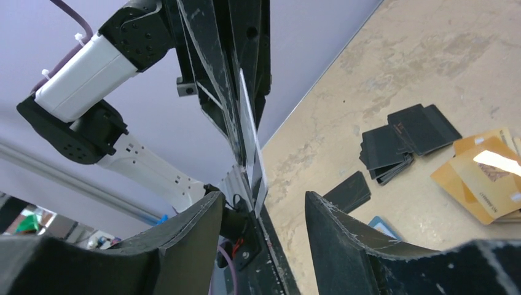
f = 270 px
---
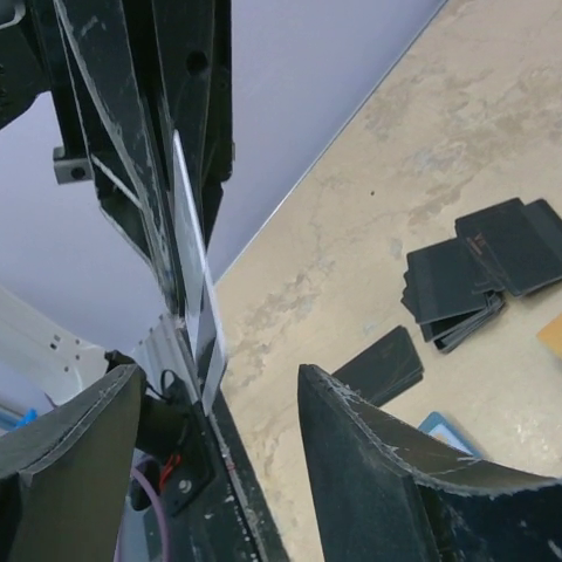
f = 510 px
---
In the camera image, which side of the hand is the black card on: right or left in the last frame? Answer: right
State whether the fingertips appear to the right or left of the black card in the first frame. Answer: left
